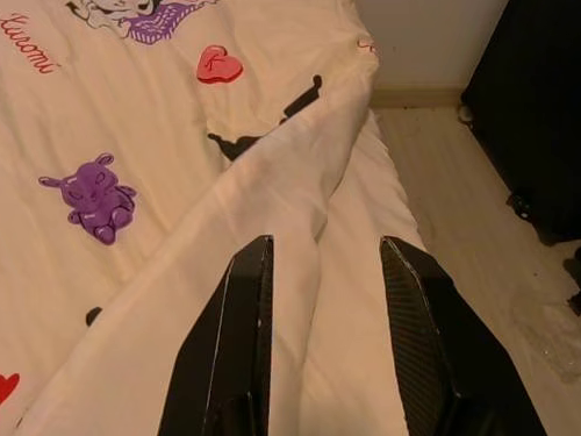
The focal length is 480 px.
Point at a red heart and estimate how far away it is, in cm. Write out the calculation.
Location: (217, 68)
Opposite edges: (199, 64), (241, 64)
Span in pixels = 241 - 199 = 42 px
Real span: about 5.9 cm
Depth = focal length * real span / span in pixels = 480 * 5.9 / 42 = 67.4 cm
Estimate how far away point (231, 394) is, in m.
0.068
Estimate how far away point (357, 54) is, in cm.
69.1
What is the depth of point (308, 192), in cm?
49.7
